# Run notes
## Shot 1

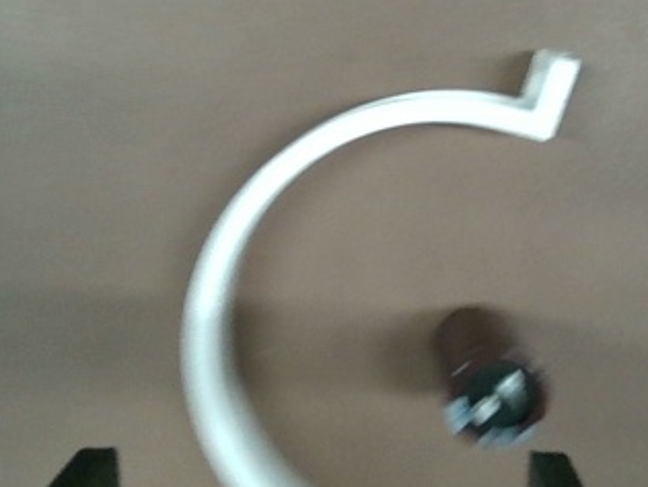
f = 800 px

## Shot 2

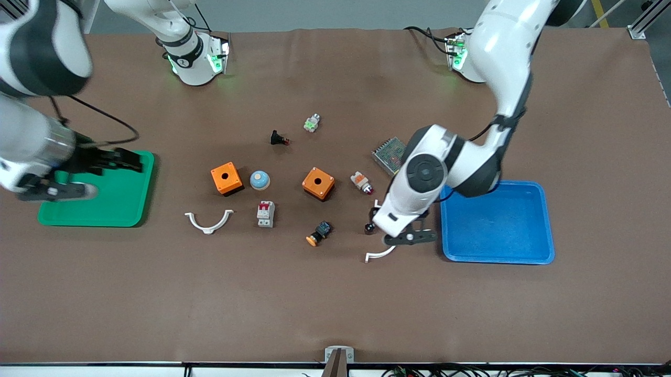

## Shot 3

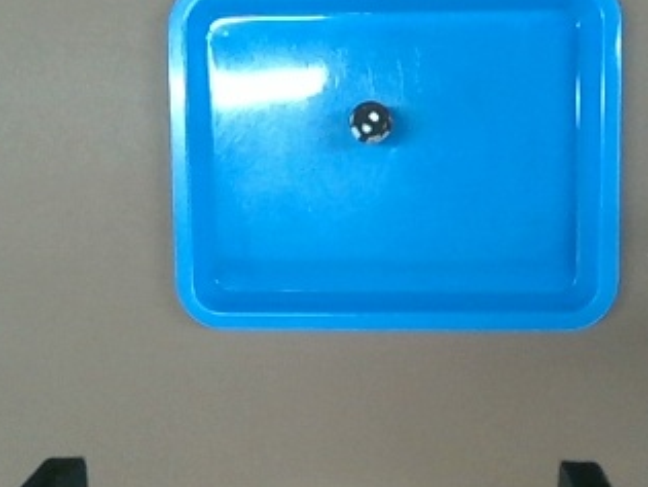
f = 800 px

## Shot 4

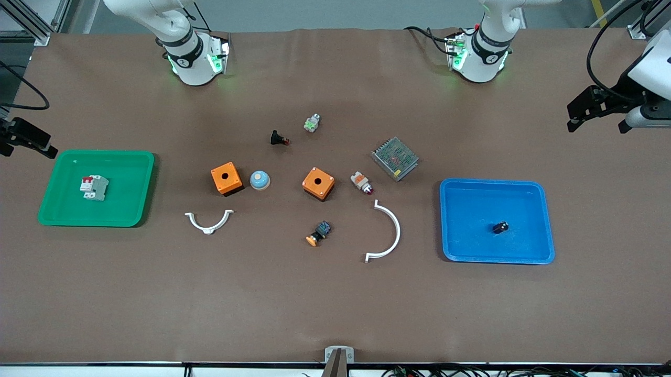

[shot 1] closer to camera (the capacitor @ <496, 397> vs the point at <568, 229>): The capacitor @ <496, 397>.
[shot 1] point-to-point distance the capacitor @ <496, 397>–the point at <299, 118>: 10.7cm.
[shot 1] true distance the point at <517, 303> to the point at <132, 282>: 12.9cm.
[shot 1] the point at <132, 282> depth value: 27.2cm.
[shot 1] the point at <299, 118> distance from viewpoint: 25.8cm.
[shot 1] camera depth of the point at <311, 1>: 25.0cm.
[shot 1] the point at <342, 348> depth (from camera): 27.2cm.
